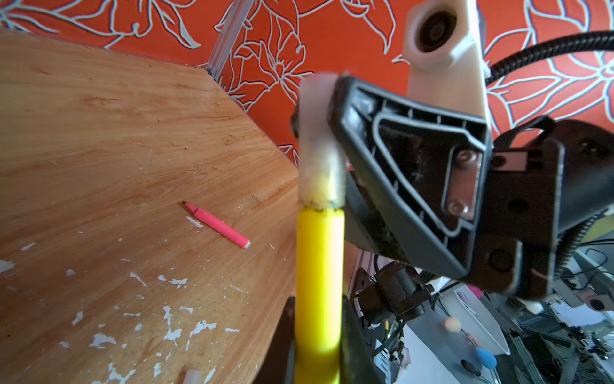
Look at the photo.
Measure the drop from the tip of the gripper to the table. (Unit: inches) approximately 8.9 inches
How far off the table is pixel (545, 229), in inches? approximately 12.2 inches
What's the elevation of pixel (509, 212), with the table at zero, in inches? approximately 12.0 inches
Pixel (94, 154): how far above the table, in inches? approximately 0.0 inches
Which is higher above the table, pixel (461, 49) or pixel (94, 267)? pixel (461, 49)
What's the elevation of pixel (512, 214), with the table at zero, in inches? approximately 12.0 inches
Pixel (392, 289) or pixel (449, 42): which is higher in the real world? pixel (449, 42)
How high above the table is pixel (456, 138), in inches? approximately 12.2 inches
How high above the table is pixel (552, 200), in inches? approximately 12.5 inches
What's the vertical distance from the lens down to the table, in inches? approximately 11.9 inches
